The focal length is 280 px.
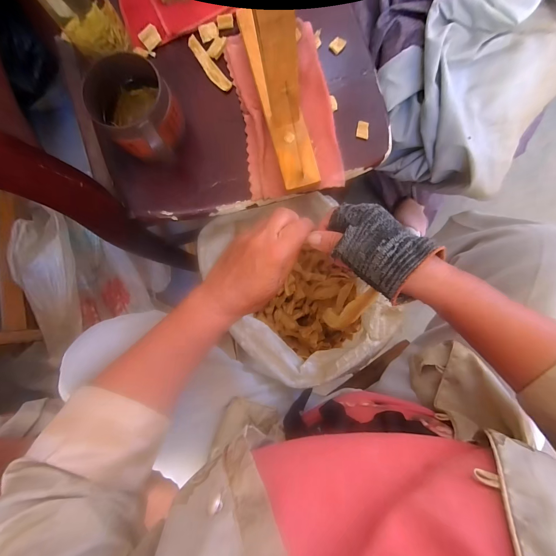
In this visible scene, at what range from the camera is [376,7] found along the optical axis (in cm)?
47.4

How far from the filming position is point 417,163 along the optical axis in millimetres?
563

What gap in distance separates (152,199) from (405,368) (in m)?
0.444

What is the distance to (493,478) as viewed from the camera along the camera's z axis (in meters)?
0.177

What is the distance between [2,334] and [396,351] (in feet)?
2.567

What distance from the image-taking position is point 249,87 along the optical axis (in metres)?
0.383

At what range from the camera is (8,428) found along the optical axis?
15.76 inches

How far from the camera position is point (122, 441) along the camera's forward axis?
0.237 meters

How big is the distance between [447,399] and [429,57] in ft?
1.669

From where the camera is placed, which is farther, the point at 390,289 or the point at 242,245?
the point at 242,245

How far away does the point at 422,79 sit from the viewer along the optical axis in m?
0.474

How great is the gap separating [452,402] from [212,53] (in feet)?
1.834

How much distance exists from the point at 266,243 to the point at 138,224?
276 millimetres

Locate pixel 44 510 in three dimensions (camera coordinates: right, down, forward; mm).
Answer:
(-161, 160, 196)

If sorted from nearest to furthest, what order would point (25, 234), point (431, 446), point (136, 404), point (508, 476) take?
point (508, 476) < point (431, 446) < point (136, 404) < point (25, 234)

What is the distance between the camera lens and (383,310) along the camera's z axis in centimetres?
41.5

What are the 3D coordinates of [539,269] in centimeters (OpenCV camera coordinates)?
(30.7, -1.0, 33.5)

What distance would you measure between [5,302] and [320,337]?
0.681 meters

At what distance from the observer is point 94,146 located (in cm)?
41.0

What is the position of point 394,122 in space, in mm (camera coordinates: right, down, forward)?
(217, -290, 530)

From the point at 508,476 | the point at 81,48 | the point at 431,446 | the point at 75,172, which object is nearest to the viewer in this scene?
the point at 508,476
